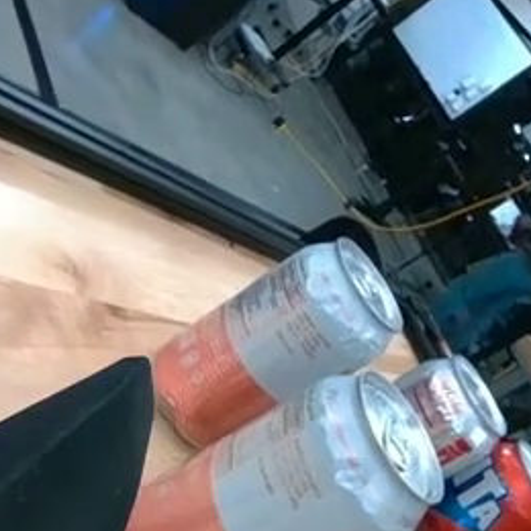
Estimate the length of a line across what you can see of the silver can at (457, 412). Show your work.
Real size ≈ 6.1 cm
Edges: (430, 362), (482, 459)
Size in pixels = √((482 - 430)² + (459 - 362)²) = 110 px
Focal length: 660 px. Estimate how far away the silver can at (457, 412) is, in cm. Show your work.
Depth = focal length · real size / size in pixels = 660 · 6.1 / 110 = 36.6 cm
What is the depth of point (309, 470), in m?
0.229
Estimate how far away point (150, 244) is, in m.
0.415
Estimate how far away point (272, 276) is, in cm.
32.3
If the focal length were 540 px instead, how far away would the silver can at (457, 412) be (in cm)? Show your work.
Depth = focal length · real size / size in pixels = 540 · 6.1 / 110 = 29.9 cm
